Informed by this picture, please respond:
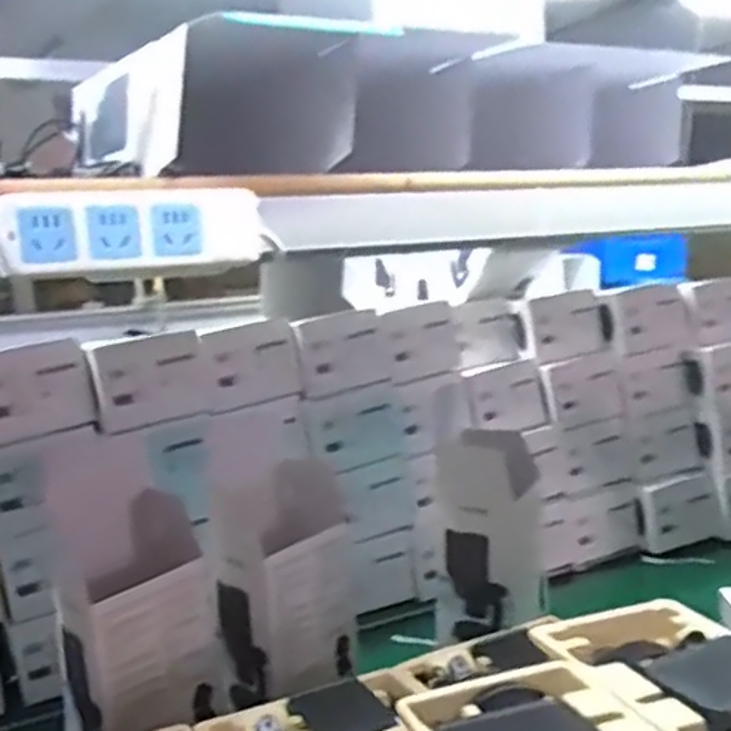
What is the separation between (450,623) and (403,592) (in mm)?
182

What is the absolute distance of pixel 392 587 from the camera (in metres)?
1.314

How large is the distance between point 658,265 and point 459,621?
1825 mm

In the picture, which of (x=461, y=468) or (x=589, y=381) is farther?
(x=589, y=381)

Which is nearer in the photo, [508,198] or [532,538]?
[508,198]

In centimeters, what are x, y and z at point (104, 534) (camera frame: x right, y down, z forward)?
(-33.1, 21.4, 106.5)

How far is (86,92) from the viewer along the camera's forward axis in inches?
31.05

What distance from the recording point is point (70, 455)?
109.2cm

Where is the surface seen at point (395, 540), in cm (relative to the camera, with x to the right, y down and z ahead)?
(4.7, 27.0, 131.2)

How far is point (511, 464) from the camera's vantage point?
111.2 cm

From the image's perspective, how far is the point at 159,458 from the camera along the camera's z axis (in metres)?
1.129

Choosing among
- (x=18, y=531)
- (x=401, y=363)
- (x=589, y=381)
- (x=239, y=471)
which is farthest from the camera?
(x=589, y=381)

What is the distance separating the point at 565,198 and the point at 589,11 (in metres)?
1.093

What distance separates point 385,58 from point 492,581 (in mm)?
681

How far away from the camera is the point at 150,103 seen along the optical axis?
2.184 ft

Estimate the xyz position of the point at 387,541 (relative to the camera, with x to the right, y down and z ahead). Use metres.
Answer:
(0.033, 0.271, 1.305)

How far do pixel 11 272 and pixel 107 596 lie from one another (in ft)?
1.510

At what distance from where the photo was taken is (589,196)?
31.28 inches

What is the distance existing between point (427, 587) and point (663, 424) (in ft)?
1.733

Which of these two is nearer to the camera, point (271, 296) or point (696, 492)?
point (271, 296)

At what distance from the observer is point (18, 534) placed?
104.7 cm

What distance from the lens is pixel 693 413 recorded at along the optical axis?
1544 millimetres

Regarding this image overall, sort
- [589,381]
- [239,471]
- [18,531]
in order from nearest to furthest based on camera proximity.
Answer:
[18,531] → [239,471] → [589,381]
